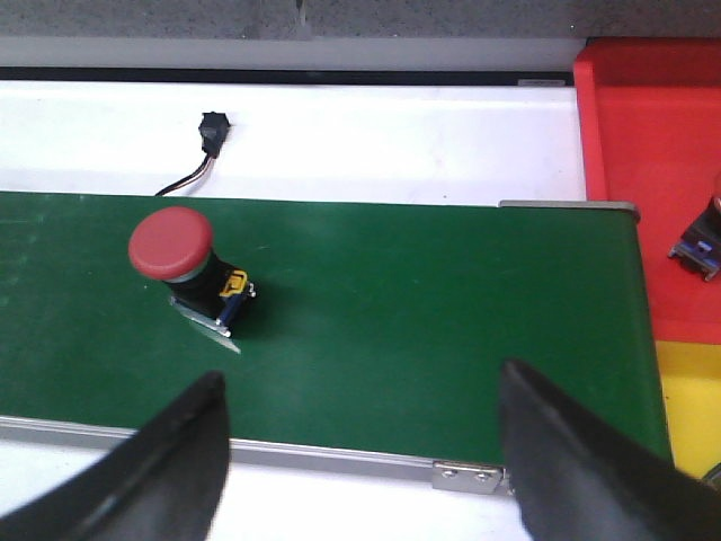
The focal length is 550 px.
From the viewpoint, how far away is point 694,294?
14.03 inches

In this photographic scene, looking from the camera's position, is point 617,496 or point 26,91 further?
point 26,91

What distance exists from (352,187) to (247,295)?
0.168 meters

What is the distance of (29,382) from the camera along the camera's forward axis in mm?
306

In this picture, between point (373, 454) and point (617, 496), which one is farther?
point (373, 454)

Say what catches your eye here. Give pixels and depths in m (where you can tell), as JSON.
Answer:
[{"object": "yellow tray", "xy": [687, 395], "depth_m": 0.327}, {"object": "wire", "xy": [208, 135]}, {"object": "red tray", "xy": [653, 169], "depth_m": 0.406}]

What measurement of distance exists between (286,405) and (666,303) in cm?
24.7

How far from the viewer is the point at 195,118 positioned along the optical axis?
492 millimetres

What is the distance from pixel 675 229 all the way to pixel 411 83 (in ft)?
0.781

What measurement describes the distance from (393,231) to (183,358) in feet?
0.454

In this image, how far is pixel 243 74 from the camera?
1.678 feet

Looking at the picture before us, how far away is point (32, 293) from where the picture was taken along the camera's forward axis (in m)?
0.334

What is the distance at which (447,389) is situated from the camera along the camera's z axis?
0.919 ft

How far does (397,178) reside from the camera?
436 millimetres

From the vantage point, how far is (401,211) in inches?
13.16

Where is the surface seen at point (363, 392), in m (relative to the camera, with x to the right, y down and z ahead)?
(0.003, 0.069, 0.284)

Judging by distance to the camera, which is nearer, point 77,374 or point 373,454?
point 373,454

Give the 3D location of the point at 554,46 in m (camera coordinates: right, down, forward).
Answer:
(0.155, -0.165, 0.437)
